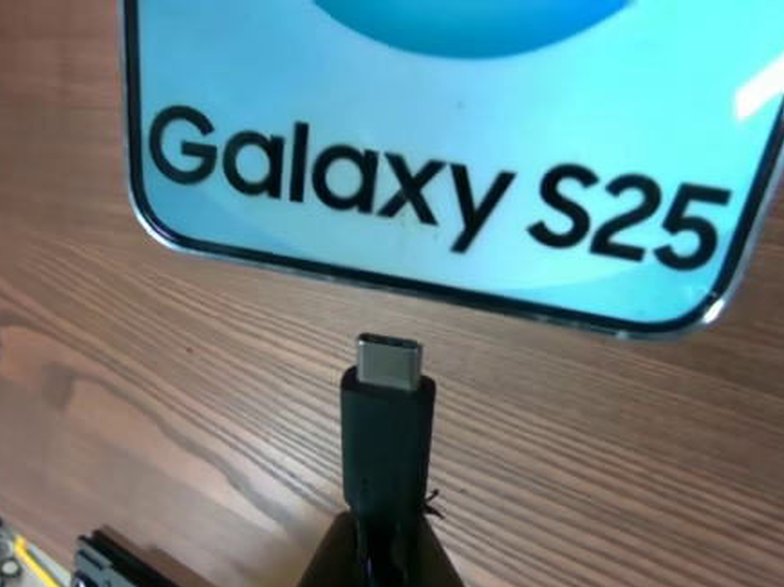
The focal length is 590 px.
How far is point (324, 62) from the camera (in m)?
0.060
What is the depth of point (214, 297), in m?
0.426
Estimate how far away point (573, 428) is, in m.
0.303
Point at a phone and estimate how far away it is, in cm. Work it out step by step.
Position in the image: (506, 156)
Edges: (129, 168), (783, 168)
Apparent size = 783 - 129 = 654 px
Real size ≈ 6.8 cm
Depth = focal length × real size / apparent size = 590 × 6.8 / 654 = 6.1 cm
